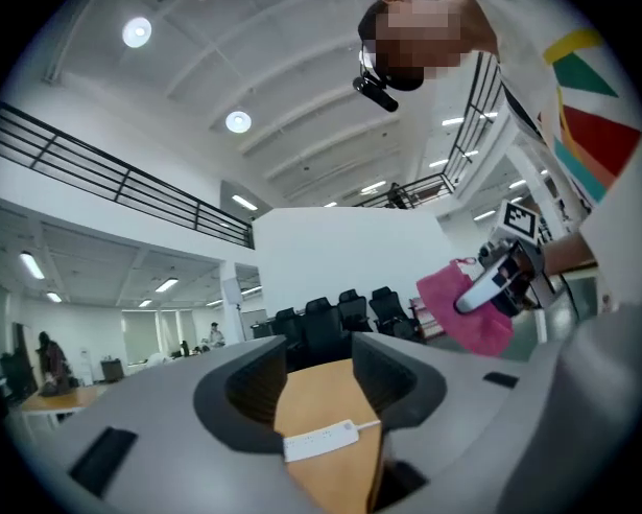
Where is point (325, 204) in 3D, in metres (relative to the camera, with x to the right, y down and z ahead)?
(0.196, -2.523, 7.297)

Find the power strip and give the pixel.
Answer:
(319, 440)

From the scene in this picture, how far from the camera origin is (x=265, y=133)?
3672mm

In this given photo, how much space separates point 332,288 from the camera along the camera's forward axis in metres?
2.952

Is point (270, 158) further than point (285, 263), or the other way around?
point (270, 158)

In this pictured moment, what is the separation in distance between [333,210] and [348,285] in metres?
1.626

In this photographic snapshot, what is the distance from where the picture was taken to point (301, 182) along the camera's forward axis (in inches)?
234.97

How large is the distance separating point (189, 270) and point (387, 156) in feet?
25.586

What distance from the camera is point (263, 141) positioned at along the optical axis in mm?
3999

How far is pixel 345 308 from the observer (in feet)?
7.487

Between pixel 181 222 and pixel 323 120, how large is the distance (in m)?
4.629

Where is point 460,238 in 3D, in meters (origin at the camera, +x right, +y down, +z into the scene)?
(4.460, -0.582, 4.027)

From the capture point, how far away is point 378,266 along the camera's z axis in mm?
2819

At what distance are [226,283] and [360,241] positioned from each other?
8.066ft

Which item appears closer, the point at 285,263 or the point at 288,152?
the point at 285,263

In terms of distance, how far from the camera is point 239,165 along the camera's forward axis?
401.1 cm

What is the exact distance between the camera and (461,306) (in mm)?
153

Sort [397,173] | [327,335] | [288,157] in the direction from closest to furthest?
1. [327,335]
2. [288,157]
3. [397,173]
